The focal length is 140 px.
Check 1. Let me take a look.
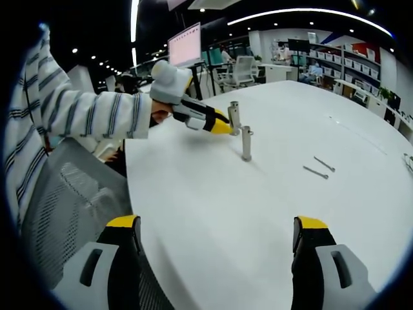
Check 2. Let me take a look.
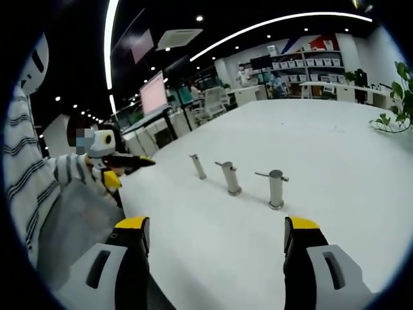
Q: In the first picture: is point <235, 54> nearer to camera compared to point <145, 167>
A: No.
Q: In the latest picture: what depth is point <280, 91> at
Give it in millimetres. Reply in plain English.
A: The distance between the camera and point <280, 91> comes out to 3443 millimeters.
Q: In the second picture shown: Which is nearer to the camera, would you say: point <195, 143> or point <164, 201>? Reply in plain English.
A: Between point <195, 143> and point <164, 201>, the one more in the foreground is point <164, 201>.
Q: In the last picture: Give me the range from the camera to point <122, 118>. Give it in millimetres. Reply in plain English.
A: As far as I can tell, point <122, 118> is 4385 millimeters from the camera.
